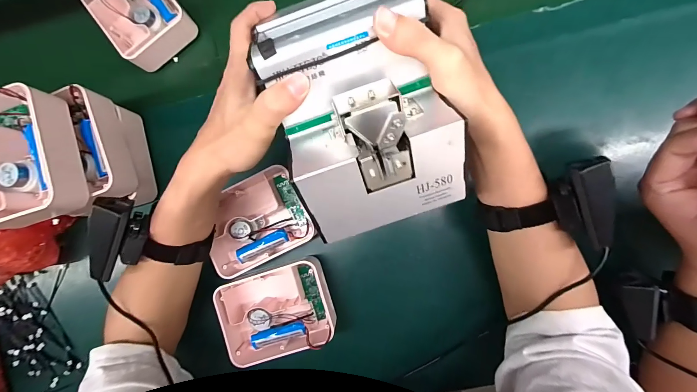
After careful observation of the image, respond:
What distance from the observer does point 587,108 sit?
361 millimetres

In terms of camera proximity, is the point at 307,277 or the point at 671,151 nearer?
the point at 671,151

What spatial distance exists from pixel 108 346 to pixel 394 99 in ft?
1.17

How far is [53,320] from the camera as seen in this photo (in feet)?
1.36

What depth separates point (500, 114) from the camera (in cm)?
23.7

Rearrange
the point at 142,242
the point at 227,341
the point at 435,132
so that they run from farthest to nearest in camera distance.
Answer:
1. the point at 227,341
2. the point at 142,242
3. the point at 435,132

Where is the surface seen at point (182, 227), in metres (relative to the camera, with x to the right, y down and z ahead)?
(-0.150, 0.028, 0.270)

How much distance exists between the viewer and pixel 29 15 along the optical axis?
50.4 centimetres

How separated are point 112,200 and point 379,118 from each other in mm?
241

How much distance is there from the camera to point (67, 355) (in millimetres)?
408

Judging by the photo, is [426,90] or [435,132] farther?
[426,90]

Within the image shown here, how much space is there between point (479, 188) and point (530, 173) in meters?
0.04

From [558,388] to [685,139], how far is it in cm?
21.5

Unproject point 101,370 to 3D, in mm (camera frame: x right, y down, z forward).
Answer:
(-230, 162, 279)

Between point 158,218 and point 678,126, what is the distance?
0.45 m

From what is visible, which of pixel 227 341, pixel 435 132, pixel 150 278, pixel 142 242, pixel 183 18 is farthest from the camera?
pixel 183 18

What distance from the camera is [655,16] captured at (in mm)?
347

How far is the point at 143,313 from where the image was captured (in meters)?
0.30

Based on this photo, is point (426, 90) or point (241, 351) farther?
point (241, 351)

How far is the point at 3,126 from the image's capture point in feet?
1.00

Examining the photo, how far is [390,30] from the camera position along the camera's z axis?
0.638 ft

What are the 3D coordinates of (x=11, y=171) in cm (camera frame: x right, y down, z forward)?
(-32.8, -2.4, 29.1)

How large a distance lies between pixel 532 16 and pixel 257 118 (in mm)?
366
